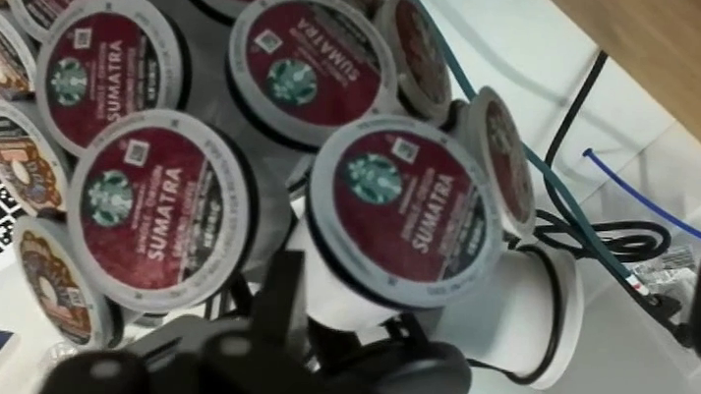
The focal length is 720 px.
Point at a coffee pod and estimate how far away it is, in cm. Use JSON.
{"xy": [397, 236], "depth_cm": 16.6}
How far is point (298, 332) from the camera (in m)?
0.138
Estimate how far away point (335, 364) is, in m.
0.201
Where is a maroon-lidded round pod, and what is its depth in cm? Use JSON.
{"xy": [113, 62], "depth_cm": 20.9}
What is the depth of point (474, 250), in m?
0.173
